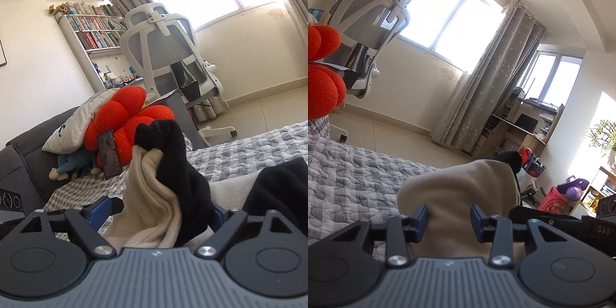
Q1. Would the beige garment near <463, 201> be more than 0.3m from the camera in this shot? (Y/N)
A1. N

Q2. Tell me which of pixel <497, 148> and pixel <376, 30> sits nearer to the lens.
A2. pixel <376, 30>

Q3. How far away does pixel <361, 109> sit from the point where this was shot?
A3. 1.84m

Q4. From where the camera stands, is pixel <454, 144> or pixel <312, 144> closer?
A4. pixel <312, 144>

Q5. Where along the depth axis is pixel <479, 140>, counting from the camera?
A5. 2.62m

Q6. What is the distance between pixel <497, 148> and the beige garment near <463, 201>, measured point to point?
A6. 2.50m

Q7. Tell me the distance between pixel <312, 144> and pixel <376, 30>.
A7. 0.87m

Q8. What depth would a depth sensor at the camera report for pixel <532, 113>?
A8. 2.46m

